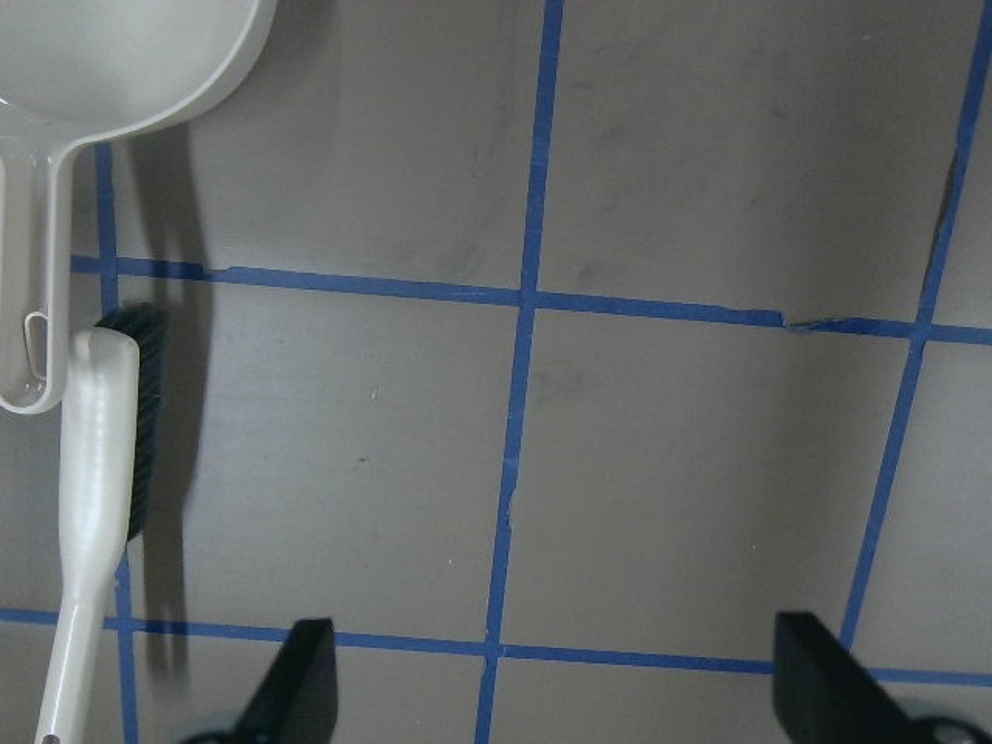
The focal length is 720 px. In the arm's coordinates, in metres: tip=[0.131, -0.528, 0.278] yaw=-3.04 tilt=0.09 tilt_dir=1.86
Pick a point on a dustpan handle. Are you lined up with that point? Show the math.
Dustpan handle: at (36, 177)
Going straight down, the gripper lands at: (514, 383)
Error right in the picture ≈ -0.225 m
Error up in the picture ≈ 0.119 m
Picture right, in the arm's axes = (cos(yaw), sin(yaw)) = (cos(-3.04), sin(-3.04)) = (-0.995, -0.101)
Picture up, in the arm's axes = (-sin(yaw), cos(yaw)) = (0.101, -0.995)
Move = error right · picture right + error up · picture up = -0.225 · (-0.995, -0.101) + 0.119 · (0.101, -0.995) = (0.236, -0.096) m
New position = tip + move = (0.131, -0.528) + (0.236, -0.096) = (0.367, -0.624) m
Length of the move = √(0.236² + (-0.096)²) = 0.255 m
Lined up (within 0.02 m)? 0.255 ≥ 0.02, so no
